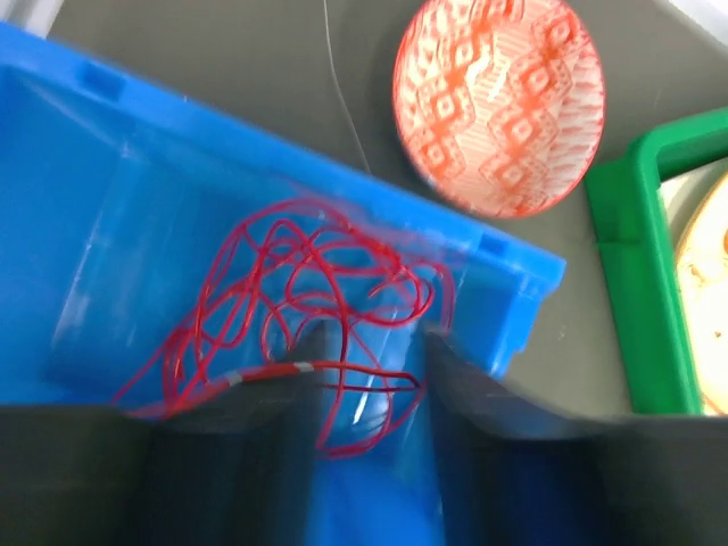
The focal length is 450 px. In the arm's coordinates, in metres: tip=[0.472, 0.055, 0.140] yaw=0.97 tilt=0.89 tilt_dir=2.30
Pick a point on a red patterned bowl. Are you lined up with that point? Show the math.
Red patterned bowl: at (498, 80)
Spot straight below the gripper: (321, 305)
Gap right in the image: about 0.100 m
Gap up in the image: about 0.129 m
Image right, in the arm's axes = (cos(yaw), sin(yaw)) = (cos(0.97), sin(0.97)) = (0.565, 0.825)
Image up, in the arm's axes = (-sin(yaw), cos(yaw)) = (-0.825, 0.565)
Move = gap right * image right + gap up * image up = 0.100 * (0.565, 0.825) + 0.129 * (-0.825, 0.565) = (-0.050, 0.155) m
New position = tip + move = (0.472, 0.055) + (-0.050, 0.155) = (0.422, 0.210) m
Distance to move = sqrt((-0.050)^2 + 0.155^2) = 0.163 m
Lined up (within 0.02 m)? 0.163 >= 0.02, so no
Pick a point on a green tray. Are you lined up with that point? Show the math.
Green tray: at (626, 201)
Spot straight below the gripper: (321, 305)
Gap right in the image: about 0.174 m
Gap up in the image: about 0.059 m
Image right, in the arm's axes = (cos(yaw), sin(yaw)) = (cos(0.97), sin(0.97)) = (0.565, 0.825)
Image up, in the arm's axes = (-sin(yaw), cos(yaw)) = (-0.825, 0.565)
Move = gap right * image right + gap up * image up = 0.174 * (0.565, 0.825) + 0.059 * (-0.825, 0.565) = (0.050, 0.177) m
New position = tip + move = (0.472, 0.055) + (0.050, 0.177) = (0.522, 0.232) m
Distance to move = sqrt(0.050^2 + 0.177^2) = 0.184 m
Lined up (within 0.02 m)? 0.184 >= 0.02, so no
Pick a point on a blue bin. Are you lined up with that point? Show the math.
Blue bin: at (127, 181)
Spot straight below the gripper: (321, 305)
Gap right in the image: about -0.100 m
Gap up in the image: about 0.067 m
Image right, in the arm's axes = (cos(yaw), sin(yaw)) = (cos(0.97), sin(0.97)) = (0.565, 0.825)
Image up, in the arm's axes = (-sin(yaw), cos(yaw)) = (-0.825, 0.565)
Move = gap right * image right + gap up * image up = -0.100 * (0.565, 0.825) + 0.067 * (-0.825, 0.565) = (-0.112, -0.045) m
New position = tip + move = (0.472, 0.055) + (-0.112, -0.045) = (0.360, 0.010) m
Distance to move = sqrt((-0.112)^2 + (-0.045)^2) = 0.121 m
Lined up (within 0.02 m)? 0.121 >= 0.02, so no
